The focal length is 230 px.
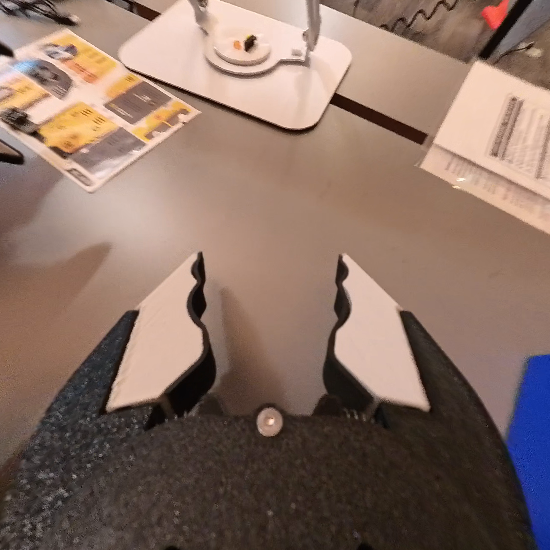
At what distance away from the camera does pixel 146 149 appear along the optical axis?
0.207 metres

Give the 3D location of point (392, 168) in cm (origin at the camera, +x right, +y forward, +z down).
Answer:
(11.4, 22.2, -10.3)

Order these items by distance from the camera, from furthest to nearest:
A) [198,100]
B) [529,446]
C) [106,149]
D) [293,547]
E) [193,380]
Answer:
1. [198,100]
2. [106,149]
3. [529,446]
4. [193,380]
5. [293,547]

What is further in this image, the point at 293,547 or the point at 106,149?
the point at 106,149

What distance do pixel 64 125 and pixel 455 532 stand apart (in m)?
0.329

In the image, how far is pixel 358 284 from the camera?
0.340 ft

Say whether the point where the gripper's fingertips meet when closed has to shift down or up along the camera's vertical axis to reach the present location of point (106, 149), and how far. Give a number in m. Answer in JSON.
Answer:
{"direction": "up", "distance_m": 0.096}

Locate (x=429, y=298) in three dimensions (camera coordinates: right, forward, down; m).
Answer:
(0.120, 0.178, 0.018)

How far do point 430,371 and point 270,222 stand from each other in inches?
5.95

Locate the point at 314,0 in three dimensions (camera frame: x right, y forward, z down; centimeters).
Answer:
(3.4, 19.8, -23.5)

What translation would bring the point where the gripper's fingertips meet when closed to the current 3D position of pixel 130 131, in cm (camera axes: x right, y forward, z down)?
(-13.3, 6.0, -11.8)

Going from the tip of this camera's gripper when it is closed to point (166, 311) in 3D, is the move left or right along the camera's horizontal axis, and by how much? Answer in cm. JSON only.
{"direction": "left", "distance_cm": 4.1}

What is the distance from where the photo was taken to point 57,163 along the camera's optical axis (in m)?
0.194

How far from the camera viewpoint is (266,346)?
6.14 inches

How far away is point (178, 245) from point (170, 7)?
33.6 cm

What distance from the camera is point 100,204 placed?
0.184 meters

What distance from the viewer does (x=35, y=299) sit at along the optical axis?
0.154 meters

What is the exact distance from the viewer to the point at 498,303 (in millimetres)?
181

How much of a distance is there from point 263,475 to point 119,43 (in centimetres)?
40.1

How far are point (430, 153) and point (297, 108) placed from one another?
0.143 meters

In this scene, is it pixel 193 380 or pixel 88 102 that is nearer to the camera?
pixel 193 380

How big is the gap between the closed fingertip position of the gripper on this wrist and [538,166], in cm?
30.0

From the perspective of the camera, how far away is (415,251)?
0.629ft

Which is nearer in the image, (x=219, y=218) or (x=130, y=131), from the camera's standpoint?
(x=219, y=218)

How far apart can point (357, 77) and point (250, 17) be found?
152 millimetres

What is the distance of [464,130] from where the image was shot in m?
0.249

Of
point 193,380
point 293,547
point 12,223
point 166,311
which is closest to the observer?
point 293,547
